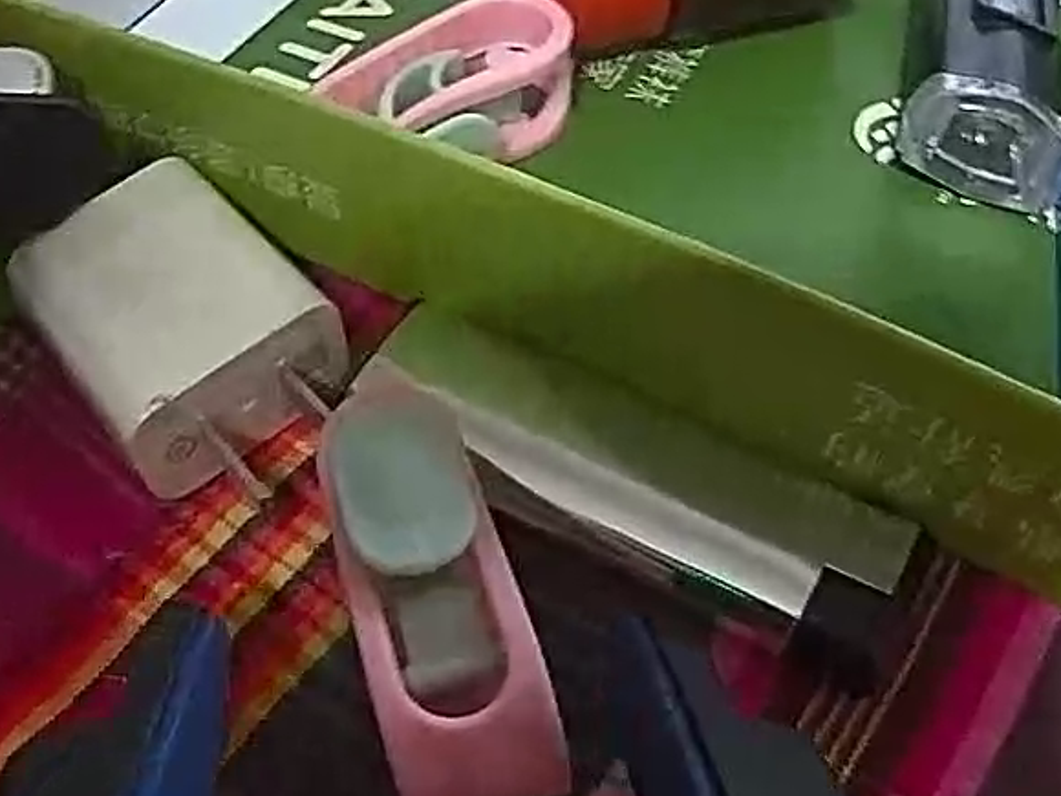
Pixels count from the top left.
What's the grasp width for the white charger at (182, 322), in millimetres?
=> 31 millimetres
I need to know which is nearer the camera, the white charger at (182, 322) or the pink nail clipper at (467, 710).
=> the pink nail clipper
